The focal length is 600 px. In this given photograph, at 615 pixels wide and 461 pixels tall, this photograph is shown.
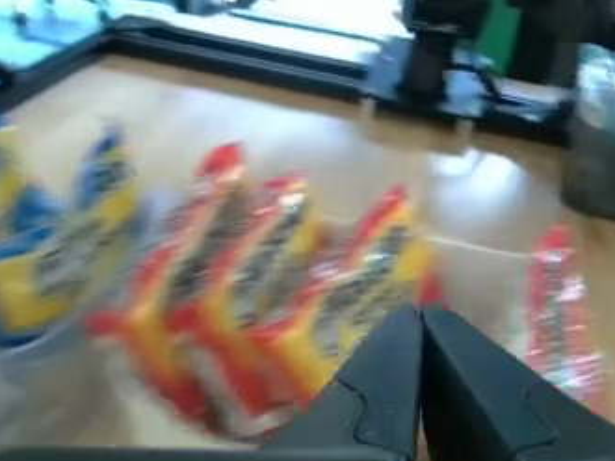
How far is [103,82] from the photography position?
2.089 ft

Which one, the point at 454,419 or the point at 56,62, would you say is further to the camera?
the point at 56,62

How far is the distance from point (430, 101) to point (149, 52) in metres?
0.322

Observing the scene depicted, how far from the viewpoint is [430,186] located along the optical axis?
0.532 meters

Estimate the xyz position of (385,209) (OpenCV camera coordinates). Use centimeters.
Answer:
(4.1, -1.1, 30.8)

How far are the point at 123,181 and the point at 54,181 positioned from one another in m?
0.204

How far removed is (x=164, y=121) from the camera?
58.2cm

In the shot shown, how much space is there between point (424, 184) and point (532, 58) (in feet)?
1.941

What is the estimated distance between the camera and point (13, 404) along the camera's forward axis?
26.9 cm

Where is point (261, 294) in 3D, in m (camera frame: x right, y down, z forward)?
(-0.019, 0.027, 0.256)

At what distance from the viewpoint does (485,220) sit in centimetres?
49.5

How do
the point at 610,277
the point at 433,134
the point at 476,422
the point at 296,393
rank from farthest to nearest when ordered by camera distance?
the point at 433,134 > the point at 610,277 > the point at 296,393 > the point at 476,422

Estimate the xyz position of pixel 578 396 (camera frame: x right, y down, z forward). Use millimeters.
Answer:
(97, 59, 207)

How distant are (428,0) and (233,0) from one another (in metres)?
2.175

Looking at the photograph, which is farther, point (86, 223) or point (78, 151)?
point (78, 151)

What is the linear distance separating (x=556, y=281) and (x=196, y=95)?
46.7cm

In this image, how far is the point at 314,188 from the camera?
1.679 feet

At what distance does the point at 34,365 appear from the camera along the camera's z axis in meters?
0.256

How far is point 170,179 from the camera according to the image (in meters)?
0.504

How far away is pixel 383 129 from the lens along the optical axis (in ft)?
2.013

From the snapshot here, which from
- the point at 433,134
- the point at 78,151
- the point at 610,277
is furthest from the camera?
the point at 433,134

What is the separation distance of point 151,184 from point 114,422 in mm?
228
